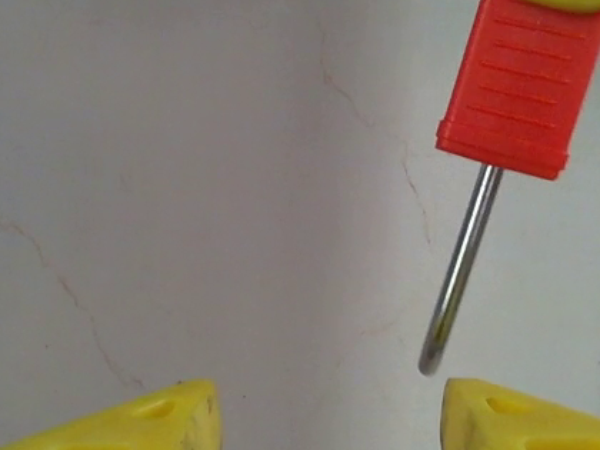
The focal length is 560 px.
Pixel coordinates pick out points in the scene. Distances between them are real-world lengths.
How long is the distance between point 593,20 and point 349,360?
174 millimetres

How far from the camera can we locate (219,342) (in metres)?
0.253

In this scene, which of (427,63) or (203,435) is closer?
(203,435)

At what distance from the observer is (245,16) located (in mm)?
257

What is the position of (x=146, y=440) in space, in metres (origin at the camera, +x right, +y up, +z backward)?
(-0.019, -0.027, -0.073)

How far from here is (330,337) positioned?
0.235 meters

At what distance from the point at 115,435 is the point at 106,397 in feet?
0.709

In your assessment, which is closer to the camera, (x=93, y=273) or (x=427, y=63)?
(x=427, y=63)

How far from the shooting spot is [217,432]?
9.6 cm

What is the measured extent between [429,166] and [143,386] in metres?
0.164

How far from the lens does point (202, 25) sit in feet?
0.868

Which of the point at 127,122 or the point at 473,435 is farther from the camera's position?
the point at 127,122

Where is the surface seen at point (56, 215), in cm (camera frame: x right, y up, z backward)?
(-12.4, 0.5, -28.9)

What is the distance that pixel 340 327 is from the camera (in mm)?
234

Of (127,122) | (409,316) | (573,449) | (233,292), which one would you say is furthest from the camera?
(127,122)

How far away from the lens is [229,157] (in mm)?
256

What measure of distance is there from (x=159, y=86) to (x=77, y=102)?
49 mm

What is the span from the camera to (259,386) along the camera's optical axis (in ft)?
0.805

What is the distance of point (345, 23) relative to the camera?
0.239m

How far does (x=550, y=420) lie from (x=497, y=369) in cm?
14.6

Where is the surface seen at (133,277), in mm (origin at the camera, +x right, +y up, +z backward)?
(-79, -25, -271)

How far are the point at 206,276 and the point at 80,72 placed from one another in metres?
0.128

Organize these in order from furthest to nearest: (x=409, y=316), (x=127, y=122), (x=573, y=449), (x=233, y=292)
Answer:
1. (x=127, y=122)
2. (x=233, y=292)
3. (x=409, y=316)
4. (x=573, y=449)
